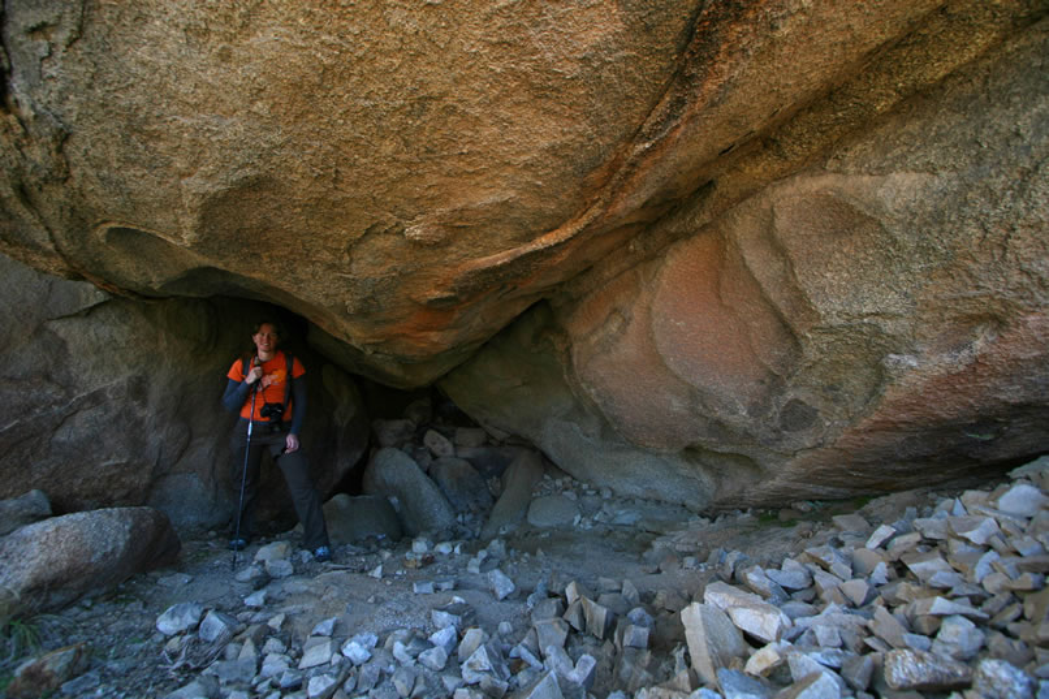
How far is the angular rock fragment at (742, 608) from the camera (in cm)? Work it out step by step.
Edges: (706, 585), (784, 634)
Real size ~ 25.1 cm
Apparent size = sqrt((784 - 706)**2 + (634 - 585)**2) = 92 px
Focal length ~ 580 px
Depth = focal length * real size / apparent size = 580 * 25.1 / 92 = 158.2 cm
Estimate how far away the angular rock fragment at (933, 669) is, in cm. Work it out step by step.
Edges: (883, 669), (971, 670)
Real size ~ 18.1 cm
Apparent size = sqrt((971 - 883)**2 + (670 - 669)**2) = 88 px
Depth = focal length * real size / apparent size = 580 * 18.1 / 88 = 119.3 cm
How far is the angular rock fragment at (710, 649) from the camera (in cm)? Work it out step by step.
Edges: (685, 607), (733, 667)
Real size ~ 20.3 cm
Apparent size = sqrt((733 - 685)**2 + (667 - 607)**2) = 77 px
Depth = focal length * real size / apparent size = 580 * 20.3 / 77 = 152.9 cm
